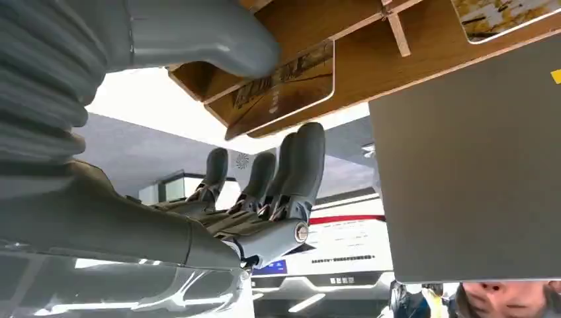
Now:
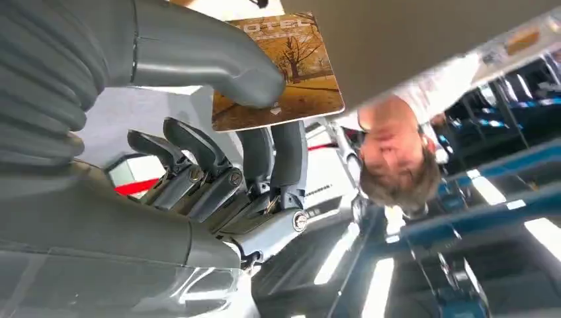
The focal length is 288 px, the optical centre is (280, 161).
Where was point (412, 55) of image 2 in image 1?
[540, 244]
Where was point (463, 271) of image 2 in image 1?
out of view
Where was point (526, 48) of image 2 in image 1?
out of view
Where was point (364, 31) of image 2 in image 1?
[472, 185]
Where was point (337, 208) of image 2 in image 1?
[374, 284]
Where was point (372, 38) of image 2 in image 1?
[482, 198]
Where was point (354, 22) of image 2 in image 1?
[459, 169]
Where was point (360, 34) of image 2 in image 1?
[466, 187]
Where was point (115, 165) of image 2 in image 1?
[172, 180]
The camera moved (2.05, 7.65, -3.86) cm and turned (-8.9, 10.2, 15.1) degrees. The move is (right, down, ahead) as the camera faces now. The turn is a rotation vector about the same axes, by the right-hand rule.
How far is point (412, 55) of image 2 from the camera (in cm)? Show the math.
Match in image 1: (540, 244)
Lens distortion: small
With the camera's turn undone = (540, 244) rotated by (8.9, -10.2, -15.1) degrees = (462, 136)
Shift in y = 136 − 55 = 81 px
Pixels from centre = 136 − 161 = -25 px
Depth = (focal length × move down − pixels from centre × move ahead) ÷ shift = (288 × 7.65 − (-25) × (-3.86)) ÷ 81 = (2203.2 − 96.5) ÷ 81 = 2106.7 ÷ 81 = 26.0 cm
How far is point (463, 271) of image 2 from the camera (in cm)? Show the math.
Match in image 1: out of view, so can't triangulate
Depth ≈ 184.7 cm
